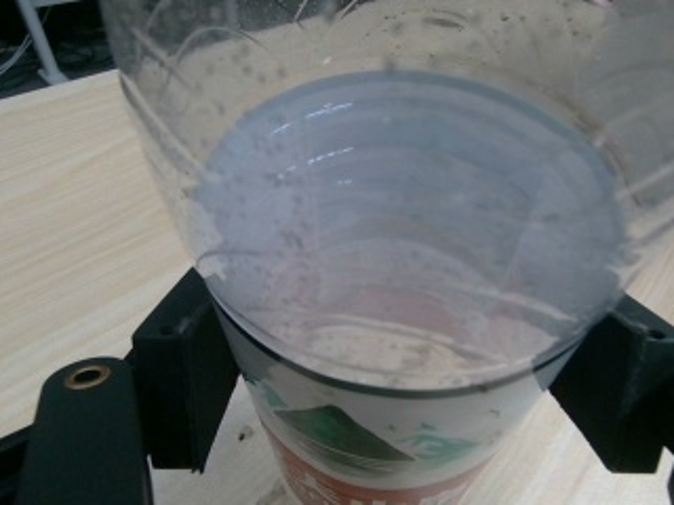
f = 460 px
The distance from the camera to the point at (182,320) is 3.0 inches.
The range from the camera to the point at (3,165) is 11.0 inches.
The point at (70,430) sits 2.3 inches from the camera.
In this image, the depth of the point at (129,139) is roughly 12.0 inches.
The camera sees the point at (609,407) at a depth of 3.1 inches.
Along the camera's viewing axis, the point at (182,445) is 3.0 inches out.
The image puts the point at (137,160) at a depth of 11.4 inches.
